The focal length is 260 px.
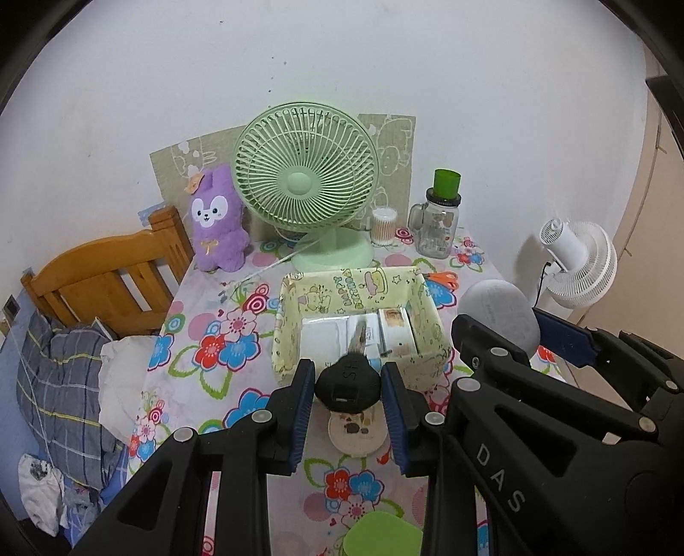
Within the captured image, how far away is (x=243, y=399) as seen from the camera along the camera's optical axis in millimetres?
333

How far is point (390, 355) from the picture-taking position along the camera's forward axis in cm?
34.7

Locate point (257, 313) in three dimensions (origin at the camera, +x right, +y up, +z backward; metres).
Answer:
(-0.155, -0.026, -0.450)

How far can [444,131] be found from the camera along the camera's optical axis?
47.8cm

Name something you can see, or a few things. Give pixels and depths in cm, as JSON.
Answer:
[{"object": "yellow fabric box", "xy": [287, 349], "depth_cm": 30.9}, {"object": "green fan", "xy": [306, 170], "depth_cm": 31.3}, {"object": "black key", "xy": [349, 380], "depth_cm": 11.6}, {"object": "flowered tablecloth", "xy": [205, 342], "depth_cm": 40.5}]

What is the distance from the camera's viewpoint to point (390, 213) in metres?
0.548

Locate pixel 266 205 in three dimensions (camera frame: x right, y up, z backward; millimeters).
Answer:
(-116, 139, -360)

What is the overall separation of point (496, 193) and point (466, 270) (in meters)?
0.291

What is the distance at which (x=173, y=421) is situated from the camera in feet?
0.980

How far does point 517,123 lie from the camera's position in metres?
0.446

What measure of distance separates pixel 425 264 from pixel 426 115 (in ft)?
1.108

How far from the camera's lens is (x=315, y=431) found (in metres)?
0.303

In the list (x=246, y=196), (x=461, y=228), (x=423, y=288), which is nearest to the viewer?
(x=423, y=288)

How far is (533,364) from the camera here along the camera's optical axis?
34.6 cm

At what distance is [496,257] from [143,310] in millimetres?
1210

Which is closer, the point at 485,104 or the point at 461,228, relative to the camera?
the point at 485,104

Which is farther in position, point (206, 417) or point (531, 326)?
point (206, 417)

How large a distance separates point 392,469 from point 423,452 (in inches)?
10.23
